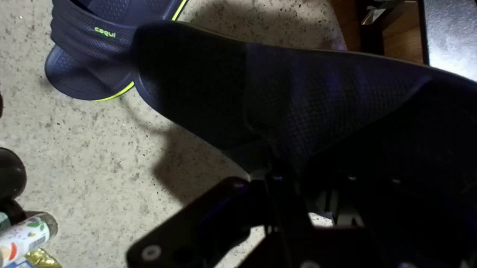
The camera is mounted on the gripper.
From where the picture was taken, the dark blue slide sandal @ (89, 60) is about 30.4 cm away.
